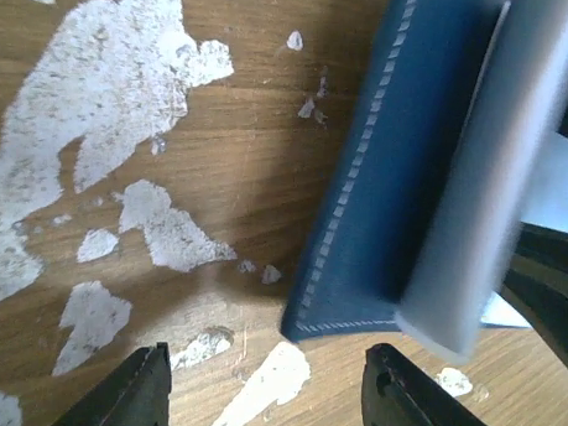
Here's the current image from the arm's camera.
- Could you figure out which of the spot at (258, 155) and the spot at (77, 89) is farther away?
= spot at (258, 155)
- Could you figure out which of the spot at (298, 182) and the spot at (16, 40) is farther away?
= spot at (298, 182)
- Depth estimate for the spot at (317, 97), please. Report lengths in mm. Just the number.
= 119
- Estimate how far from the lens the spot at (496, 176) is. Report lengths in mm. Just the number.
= 108
